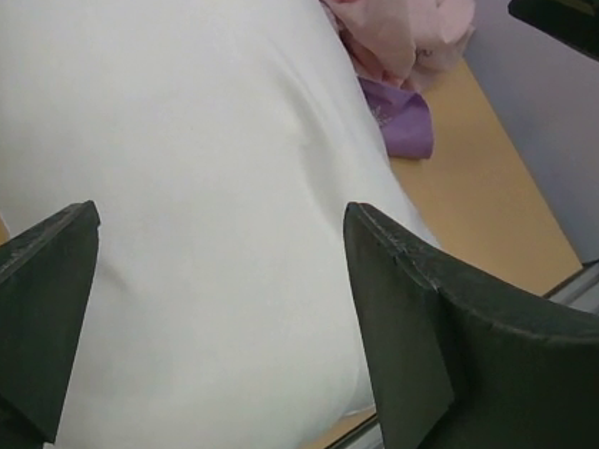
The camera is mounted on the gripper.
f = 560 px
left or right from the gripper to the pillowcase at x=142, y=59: Left
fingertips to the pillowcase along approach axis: 6 inches
